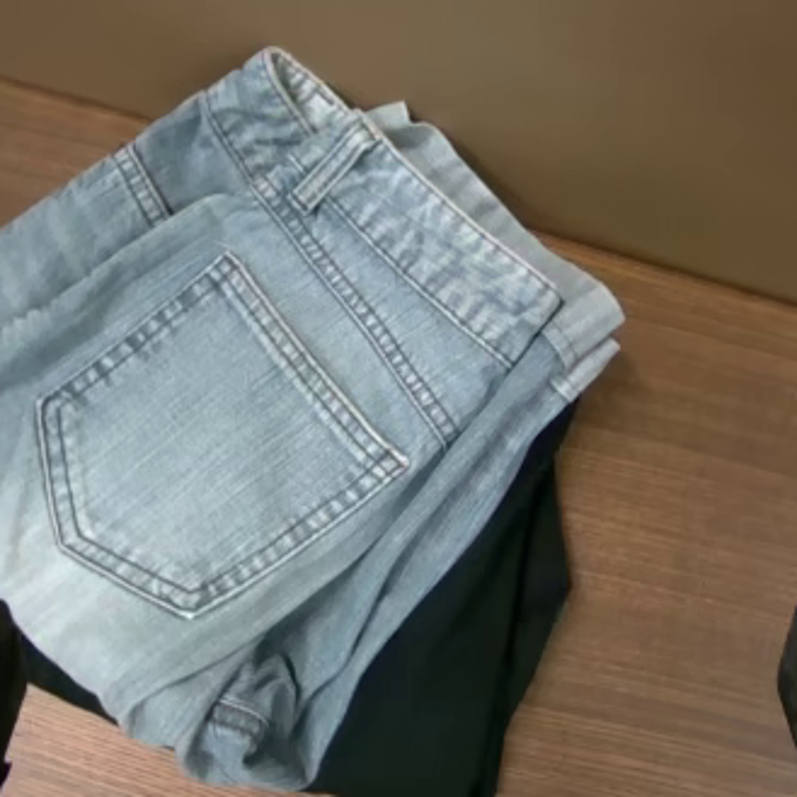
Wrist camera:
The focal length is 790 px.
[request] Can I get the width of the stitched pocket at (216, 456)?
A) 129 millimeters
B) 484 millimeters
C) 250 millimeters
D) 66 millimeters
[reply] A
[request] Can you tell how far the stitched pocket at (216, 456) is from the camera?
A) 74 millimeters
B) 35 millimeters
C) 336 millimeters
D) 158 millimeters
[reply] C
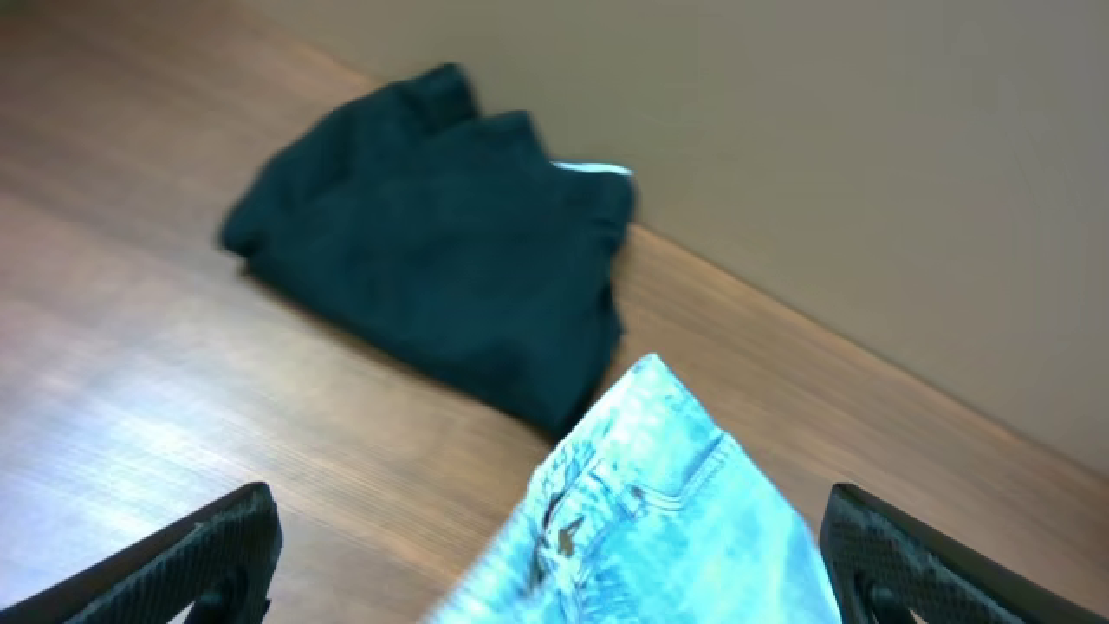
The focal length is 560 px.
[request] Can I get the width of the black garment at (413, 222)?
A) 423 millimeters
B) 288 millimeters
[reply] B
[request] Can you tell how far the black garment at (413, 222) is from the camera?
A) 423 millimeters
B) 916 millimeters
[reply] A
